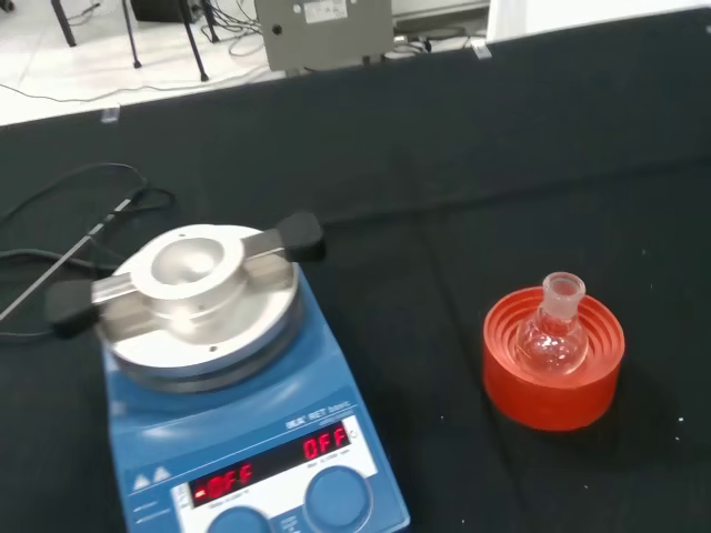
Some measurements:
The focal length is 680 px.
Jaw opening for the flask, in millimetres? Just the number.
43
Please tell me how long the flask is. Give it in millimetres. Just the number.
71
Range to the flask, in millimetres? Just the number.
464
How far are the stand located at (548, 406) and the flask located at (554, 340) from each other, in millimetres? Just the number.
45
